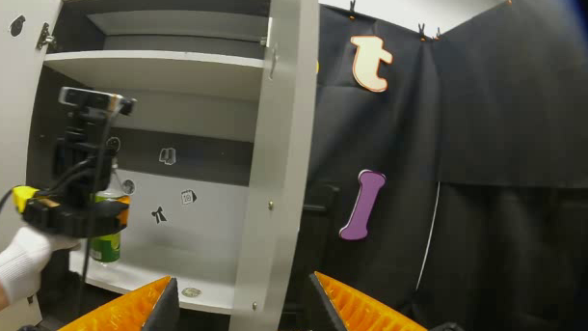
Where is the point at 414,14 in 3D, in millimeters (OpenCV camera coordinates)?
(675, -866, 1172)

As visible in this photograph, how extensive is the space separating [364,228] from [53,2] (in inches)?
49.33

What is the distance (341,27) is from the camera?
1075mm

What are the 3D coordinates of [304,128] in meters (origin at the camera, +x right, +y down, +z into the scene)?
(0.007, -0.027, 0.193)

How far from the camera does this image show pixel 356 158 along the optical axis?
3.520 ft

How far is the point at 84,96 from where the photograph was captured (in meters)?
0.259

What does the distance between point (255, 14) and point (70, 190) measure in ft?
1.703

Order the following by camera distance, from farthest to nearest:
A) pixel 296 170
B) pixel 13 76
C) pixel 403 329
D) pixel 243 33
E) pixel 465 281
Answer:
pixel 465 281 > pixel 243 33 > pixel 13 76 > pixel 296 170 > pixel 403 329

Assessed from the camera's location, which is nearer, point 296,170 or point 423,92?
point 296,170

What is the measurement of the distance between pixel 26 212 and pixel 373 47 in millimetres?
1255

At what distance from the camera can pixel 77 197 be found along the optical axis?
259 millimetres

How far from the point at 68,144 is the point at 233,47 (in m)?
0.538

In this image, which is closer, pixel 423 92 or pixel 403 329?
pixel 403 329

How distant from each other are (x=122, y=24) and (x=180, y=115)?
0.326m

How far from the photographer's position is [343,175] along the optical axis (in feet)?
3.493

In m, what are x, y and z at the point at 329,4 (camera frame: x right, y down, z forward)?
(0.202, -0.812, 1.097)

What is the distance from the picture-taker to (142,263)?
548 millimetres

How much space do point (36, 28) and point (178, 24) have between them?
35.1cm

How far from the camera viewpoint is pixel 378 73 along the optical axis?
3.581ft

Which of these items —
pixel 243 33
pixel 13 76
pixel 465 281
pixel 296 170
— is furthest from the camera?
pixel 465 281

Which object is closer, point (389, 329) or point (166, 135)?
point (389, 329)

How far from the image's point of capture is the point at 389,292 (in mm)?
1105

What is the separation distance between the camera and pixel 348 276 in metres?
1.077
